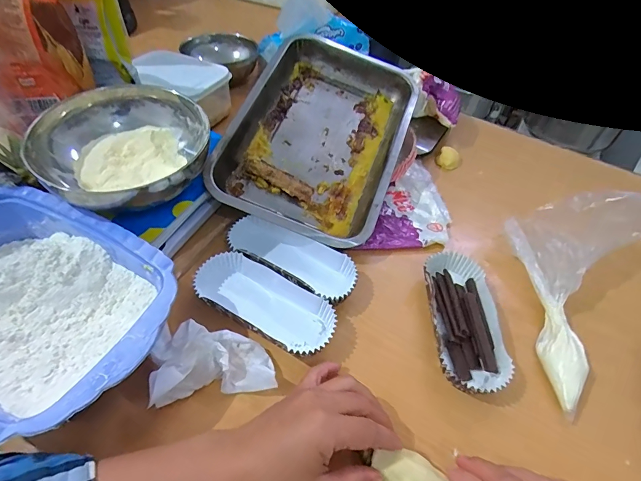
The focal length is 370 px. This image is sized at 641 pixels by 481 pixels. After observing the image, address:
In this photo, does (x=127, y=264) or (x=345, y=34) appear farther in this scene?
(x=345, y=34)

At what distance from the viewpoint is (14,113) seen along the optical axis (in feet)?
1.441

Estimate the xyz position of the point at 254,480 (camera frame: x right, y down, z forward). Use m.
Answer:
(-0.043, 0.155, 0.242)

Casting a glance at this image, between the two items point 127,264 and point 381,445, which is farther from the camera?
point 127,264

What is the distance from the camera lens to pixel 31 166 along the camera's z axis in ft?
1.168

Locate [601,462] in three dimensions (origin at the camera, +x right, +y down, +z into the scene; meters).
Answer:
(0.237, 0.187, 0.315)

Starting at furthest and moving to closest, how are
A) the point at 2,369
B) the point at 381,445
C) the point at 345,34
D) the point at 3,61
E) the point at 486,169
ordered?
the point at 345,34
the point at 486,169
the point at 3,61
the point at 2,369
the point at 381,445

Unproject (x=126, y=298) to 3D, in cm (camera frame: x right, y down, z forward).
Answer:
(-18.4, 5.5, 35.4)

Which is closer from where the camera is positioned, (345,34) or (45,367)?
(45,367)

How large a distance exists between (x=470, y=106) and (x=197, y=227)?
5.209 ft

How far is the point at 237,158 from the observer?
1.523 ft

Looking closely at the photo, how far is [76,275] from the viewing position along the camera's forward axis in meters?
0.352

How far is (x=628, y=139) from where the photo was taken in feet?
4.813

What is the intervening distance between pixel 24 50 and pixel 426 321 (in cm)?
52.7

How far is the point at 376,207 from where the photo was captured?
0.439 meters

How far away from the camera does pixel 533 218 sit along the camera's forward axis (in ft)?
1.492

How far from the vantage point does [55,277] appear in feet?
1.137

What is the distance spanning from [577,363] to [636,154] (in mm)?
1567

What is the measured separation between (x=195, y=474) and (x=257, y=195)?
0.973 feet

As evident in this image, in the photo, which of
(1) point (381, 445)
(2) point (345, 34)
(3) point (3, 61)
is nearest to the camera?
(1) point (381, 445)

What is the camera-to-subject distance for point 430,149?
0.565 m

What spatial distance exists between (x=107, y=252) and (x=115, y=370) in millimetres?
139

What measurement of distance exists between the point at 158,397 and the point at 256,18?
984 mm
